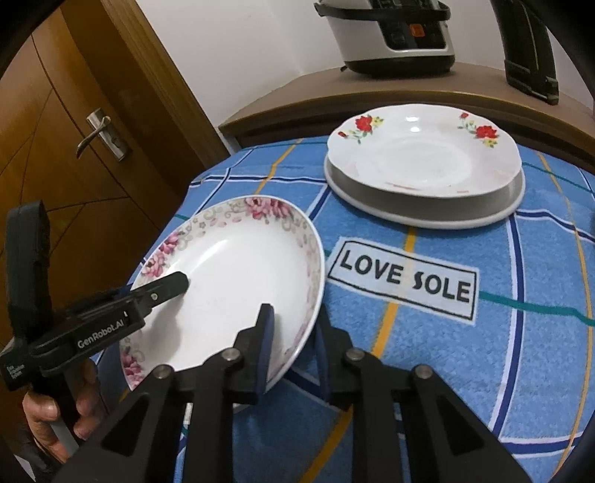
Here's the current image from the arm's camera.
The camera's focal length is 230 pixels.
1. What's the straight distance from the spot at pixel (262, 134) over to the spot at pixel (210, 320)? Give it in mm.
Approximately 350 mm
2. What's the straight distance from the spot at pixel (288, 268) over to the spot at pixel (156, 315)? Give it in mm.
Approximately 125 mm
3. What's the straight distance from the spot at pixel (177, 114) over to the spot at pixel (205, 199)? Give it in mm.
Approximately 201 mm
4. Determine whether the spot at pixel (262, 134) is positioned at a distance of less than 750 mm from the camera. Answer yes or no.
Yes
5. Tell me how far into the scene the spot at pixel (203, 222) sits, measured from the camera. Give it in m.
Approximately 0.201 m
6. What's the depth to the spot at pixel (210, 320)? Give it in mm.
Approximately 152 mm
